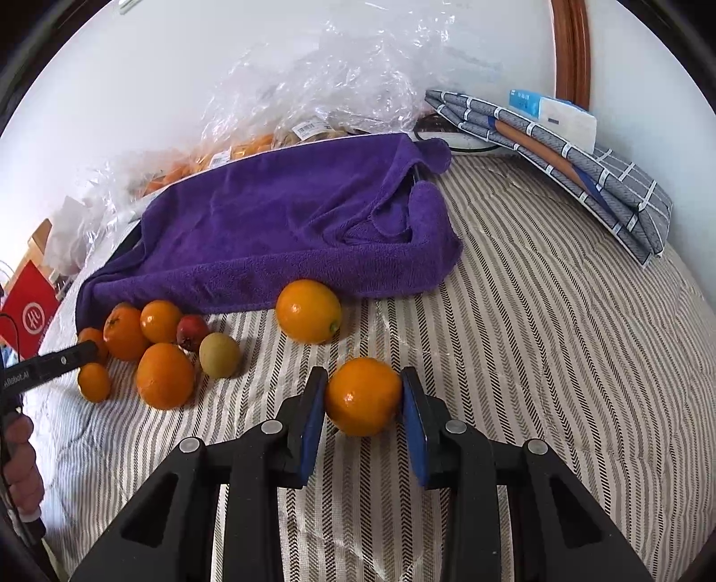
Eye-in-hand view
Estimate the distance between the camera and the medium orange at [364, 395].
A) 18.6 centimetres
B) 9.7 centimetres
B)

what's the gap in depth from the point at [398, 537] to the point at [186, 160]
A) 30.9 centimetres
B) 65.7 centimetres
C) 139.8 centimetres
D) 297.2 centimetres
A)

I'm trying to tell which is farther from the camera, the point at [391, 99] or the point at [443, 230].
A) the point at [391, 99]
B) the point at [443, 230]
A)

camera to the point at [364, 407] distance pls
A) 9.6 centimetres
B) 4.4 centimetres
A)

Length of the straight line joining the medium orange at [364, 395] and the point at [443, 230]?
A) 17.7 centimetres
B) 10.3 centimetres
B)

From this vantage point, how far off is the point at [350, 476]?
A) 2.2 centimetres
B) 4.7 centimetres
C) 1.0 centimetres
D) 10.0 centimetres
D)

